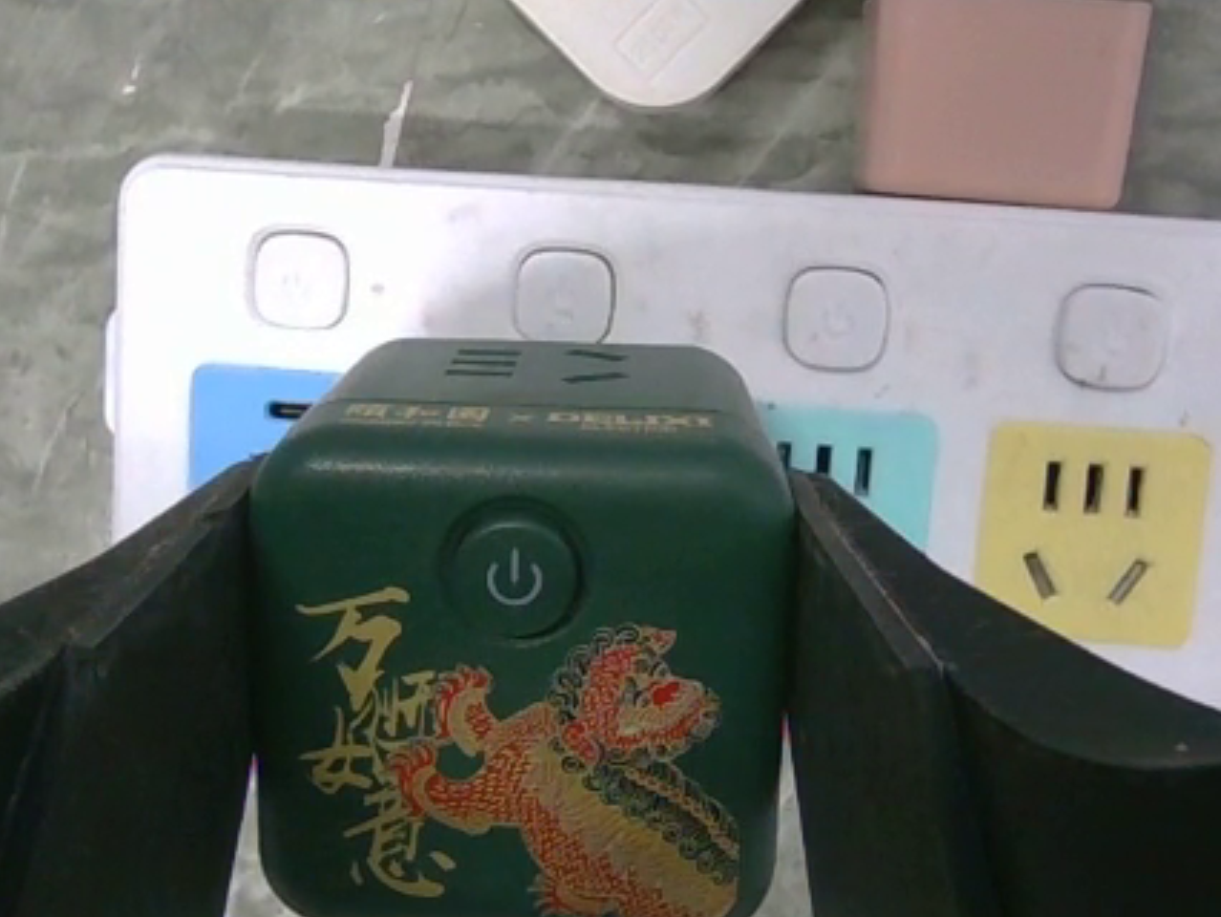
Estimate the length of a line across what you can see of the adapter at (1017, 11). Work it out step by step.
Actual span ~ 4.2 cm
Opposite edges: (870, 1), (1150, 21)
Span in pixels = sqrt((1150 - 870)**2 + (21 - 1)**2) = 281 px
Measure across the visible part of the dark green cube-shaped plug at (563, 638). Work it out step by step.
Actual span ~ 5.4 cm
Opposite edges: (255, 629), (785, 646)
Span in pixels = sqrt((785 - 255)**2 + (646 - 629)**2) = 530 px
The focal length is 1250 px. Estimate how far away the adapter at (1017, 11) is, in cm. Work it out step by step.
Depth = focal length * actual span / span in pixels = 1250 * 4.2 / 281 = 18.7 cm
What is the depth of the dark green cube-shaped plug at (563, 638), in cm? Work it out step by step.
Depth = focal length * actual span / span in pixels = 1250 * 5.4 / 530 = 12.7 cm
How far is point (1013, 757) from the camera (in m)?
0.070
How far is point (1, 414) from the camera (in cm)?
23.3
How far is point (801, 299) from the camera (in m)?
0.192
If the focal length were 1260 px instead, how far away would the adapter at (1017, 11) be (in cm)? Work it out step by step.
Depth = focal length * actual span / span in pixels = 1260 * 4.2 / 281 = 18.8 cm
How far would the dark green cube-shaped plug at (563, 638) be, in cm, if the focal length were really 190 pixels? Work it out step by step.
Depth = focal length * actual span / span in pixels = 190 * 5.4 / 530 = 1.9 cm
